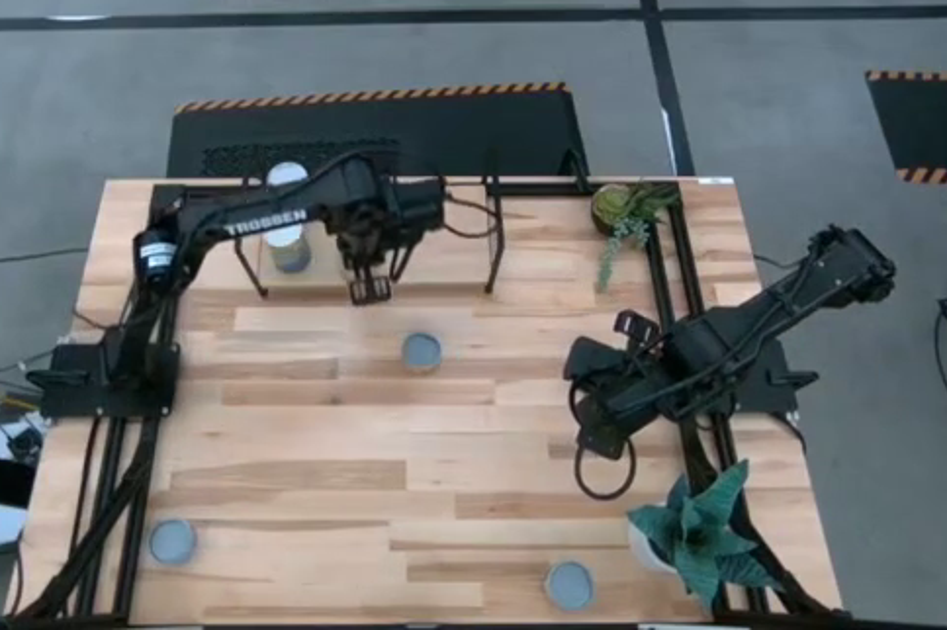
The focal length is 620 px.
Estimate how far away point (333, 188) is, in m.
0.70
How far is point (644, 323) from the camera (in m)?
0.78
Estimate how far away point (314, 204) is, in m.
0.70
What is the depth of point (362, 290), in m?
0.86
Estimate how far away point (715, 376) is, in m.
0.58
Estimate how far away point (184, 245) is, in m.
0.69
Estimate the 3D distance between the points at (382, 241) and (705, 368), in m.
0.42
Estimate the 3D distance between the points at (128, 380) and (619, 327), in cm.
69.6
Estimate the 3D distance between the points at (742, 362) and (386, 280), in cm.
45.1
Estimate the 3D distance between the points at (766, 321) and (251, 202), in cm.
54.8
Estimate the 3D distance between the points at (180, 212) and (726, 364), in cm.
58.3
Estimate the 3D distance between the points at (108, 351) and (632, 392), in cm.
72.1
